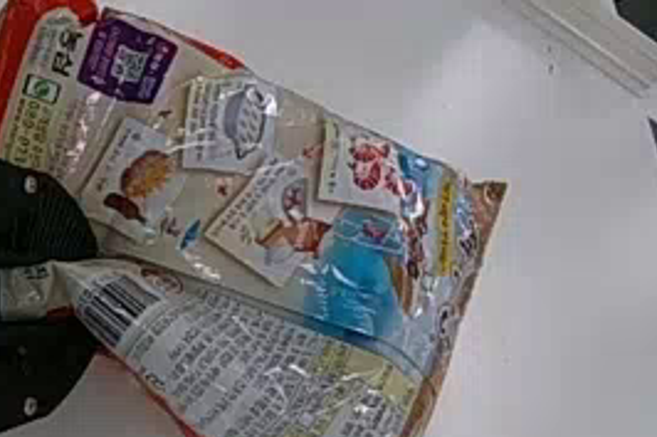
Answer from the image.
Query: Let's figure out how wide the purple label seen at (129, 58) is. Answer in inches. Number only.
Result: 1.1
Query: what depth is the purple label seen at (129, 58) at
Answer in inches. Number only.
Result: 7.2
